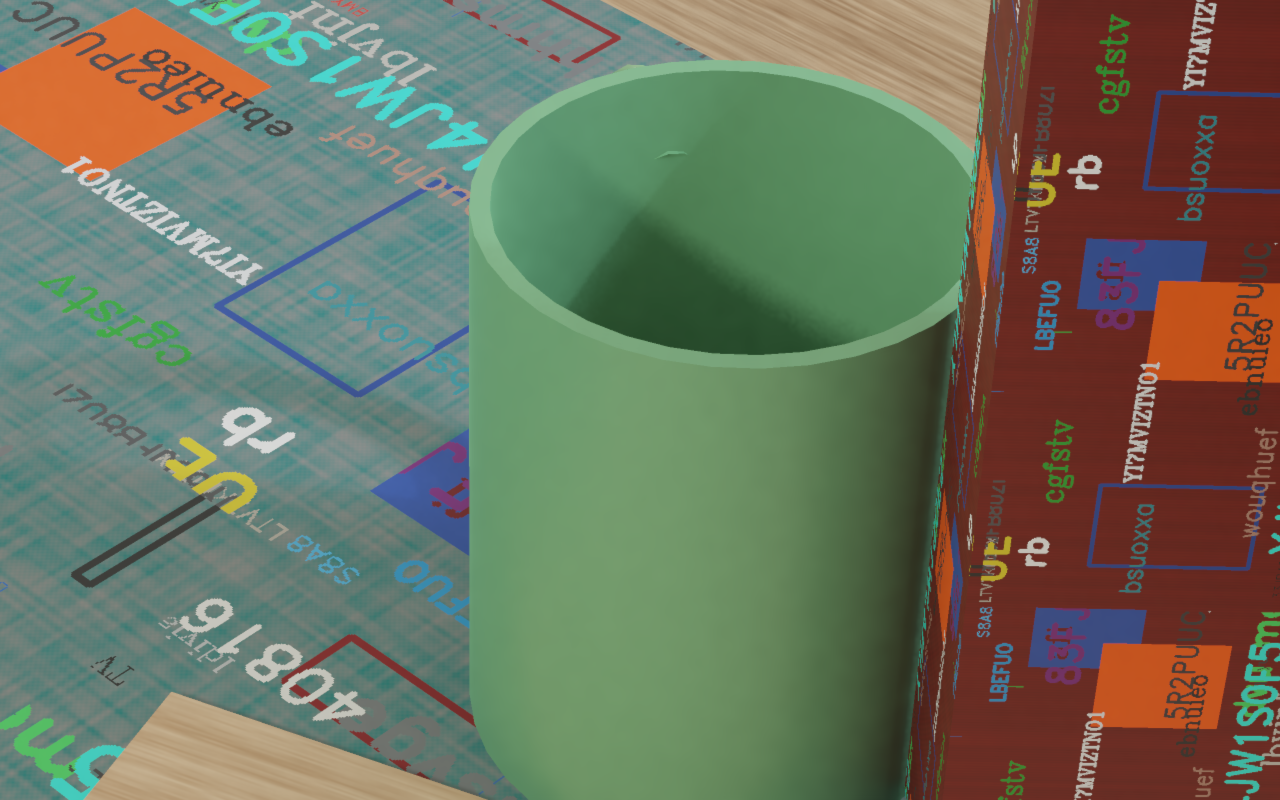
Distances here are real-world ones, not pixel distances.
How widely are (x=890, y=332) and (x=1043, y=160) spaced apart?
6.4 centimetres

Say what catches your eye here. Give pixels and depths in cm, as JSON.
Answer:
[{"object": "mug", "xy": [697, 486], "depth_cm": 47.6}]

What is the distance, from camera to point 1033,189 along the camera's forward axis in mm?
414

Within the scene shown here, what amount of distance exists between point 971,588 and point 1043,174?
2.64 inches

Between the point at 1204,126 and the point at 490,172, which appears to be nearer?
the point at 1204,126

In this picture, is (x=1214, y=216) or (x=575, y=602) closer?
(x=1214, y=216)

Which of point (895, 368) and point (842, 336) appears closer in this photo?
point (895, 368)

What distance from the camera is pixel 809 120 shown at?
1.718ft

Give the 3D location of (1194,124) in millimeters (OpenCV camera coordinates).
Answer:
(66, -33, 408)

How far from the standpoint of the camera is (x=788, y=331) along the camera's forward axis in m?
0.549

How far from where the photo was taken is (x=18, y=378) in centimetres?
61.1

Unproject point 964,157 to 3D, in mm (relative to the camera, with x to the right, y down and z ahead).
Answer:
(48, -36, 504)

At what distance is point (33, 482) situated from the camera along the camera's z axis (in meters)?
0.588

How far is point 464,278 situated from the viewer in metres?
0.638

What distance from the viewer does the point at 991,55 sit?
0.441 metres

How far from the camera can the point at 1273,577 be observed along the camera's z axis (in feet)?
1.486

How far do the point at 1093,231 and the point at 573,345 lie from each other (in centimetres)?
8.4

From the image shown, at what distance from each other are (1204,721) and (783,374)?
0.076 meters
